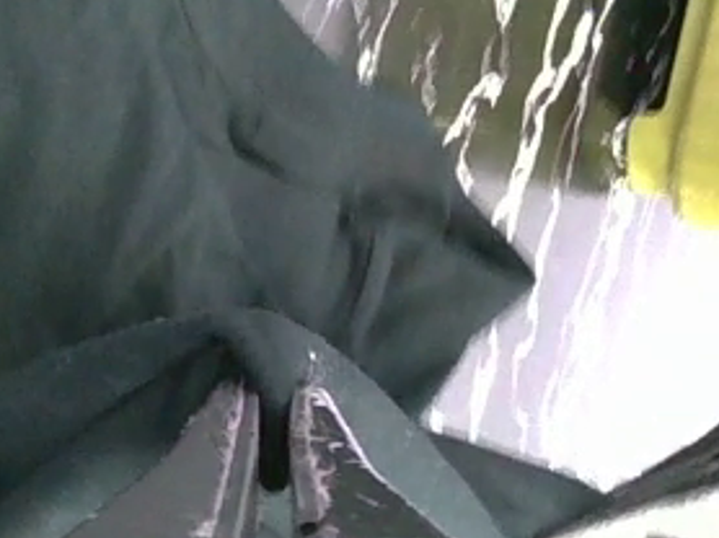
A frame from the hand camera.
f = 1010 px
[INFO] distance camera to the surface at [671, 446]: 78 cm
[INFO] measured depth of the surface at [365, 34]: 32 cm
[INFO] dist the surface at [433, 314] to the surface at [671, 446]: 50 cm
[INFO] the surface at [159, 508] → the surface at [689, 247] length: 62 cm
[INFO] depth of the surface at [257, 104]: 29 cm
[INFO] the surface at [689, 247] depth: 67 cm
